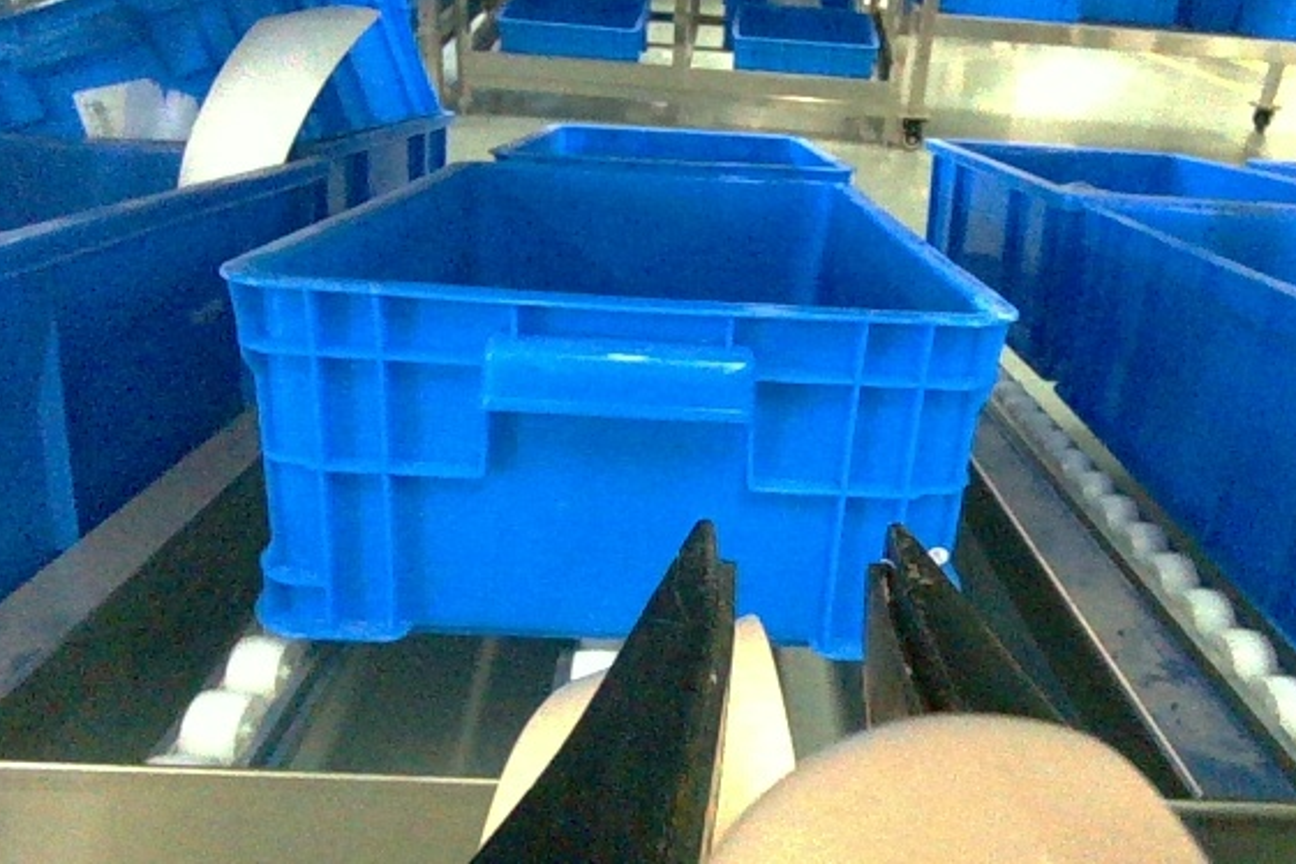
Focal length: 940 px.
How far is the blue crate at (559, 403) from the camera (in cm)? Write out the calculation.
Actual size ≈ 28.0 cm
Opposite edges: (258, 394), (976, 417)
Apparent size = √((976 − 258)² + (417 − 394)²) = 718 px
Distance from the camera = focal length × actual size / apparent size = 940 × 28.0 / 718 = 36.7 cm
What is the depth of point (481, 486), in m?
0.376
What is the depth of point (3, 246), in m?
0.377
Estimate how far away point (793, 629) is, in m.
0.397
